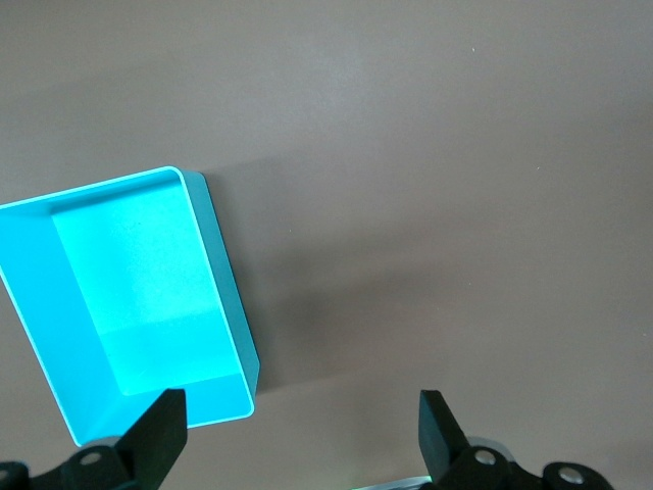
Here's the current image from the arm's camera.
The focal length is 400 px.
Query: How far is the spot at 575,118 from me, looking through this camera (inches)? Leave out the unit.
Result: 20.0
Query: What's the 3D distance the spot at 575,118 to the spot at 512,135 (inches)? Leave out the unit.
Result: 3.3
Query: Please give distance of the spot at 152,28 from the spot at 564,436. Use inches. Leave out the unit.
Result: 32.9
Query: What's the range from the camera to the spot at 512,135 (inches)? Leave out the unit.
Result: 20.2
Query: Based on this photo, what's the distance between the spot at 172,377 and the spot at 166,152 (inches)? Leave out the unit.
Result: 12.9
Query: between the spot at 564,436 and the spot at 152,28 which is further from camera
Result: spot at 564,436
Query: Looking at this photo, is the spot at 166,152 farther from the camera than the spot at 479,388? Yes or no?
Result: no
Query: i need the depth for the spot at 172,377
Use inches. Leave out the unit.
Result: 23.3
